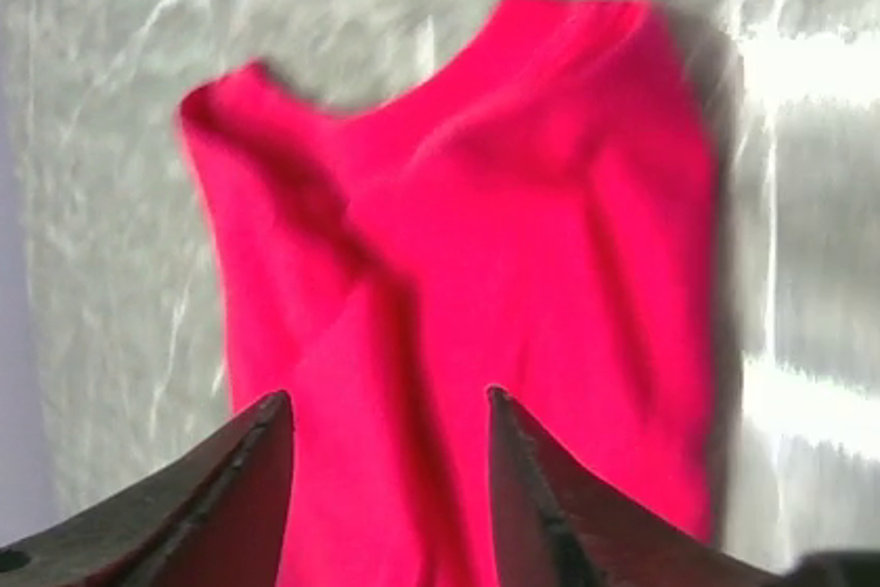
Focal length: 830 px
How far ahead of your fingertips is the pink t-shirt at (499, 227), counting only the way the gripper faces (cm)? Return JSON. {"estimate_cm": 7.4}
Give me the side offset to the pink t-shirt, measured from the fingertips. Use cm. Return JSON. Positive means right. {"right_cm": 2.6}
